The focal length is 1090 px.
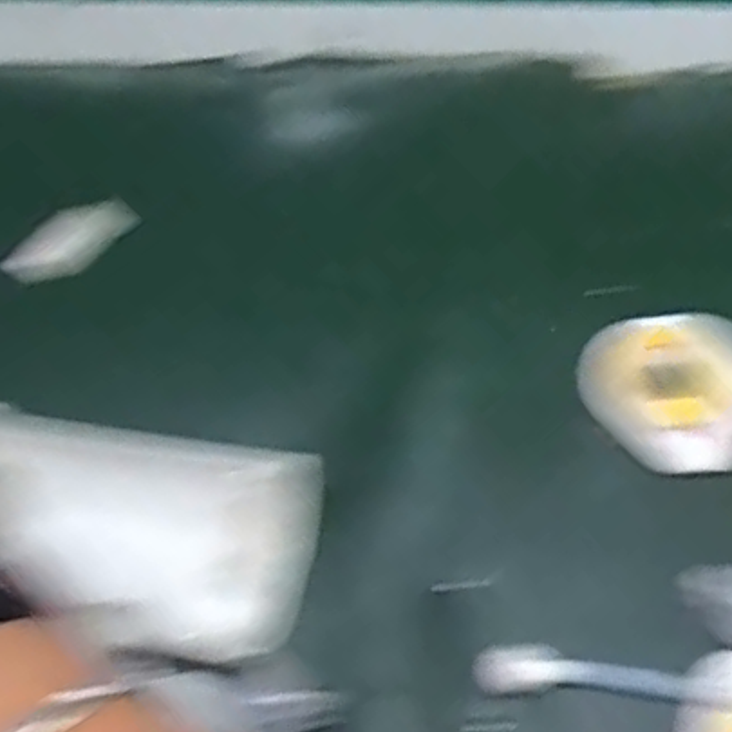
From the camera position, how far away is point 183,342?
42.1 centimetres

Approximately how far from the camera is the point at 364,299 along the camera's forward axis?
415 mm

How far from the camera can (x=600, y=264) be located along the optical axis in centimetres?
40.4

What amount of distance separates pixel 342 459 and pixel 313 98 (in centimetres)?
14.6

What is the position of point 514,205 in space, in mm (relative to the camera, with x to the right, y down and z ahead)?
(58, -63, 417)

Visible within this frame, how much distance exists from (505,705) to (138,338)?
0.193m

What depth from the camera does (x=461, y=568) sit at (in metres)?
0.363

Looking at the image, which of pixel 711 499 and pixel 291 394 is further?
pixel 291 394

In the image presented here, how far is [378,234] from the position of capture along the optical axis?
0.420 metres

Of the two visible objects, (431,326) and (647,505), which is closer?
(647,505)

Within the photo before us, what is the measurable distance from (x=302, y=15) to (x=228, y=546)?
247 mm

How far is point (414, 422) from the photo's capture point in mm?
391

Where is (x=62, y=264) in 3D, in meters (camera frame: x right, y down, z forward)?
(-0.115, -0.039, 0.429)

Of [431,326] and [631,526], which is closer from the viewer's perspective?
[631,526]

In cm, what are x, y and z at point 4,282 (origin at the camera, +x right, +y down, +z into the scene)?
(-13.6, -3.2, 42.9)

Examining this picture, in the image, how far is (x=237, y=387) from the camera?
16.31 inches

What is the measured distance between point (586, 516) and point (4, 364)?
0.755ft

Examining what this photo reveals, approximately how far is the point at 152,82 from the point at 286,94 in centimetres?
5.6

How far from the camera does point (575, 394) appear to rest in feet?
1.247

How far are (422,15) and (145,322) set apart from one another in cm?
18.6

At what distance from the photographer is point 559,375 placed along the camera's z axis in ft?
1.271
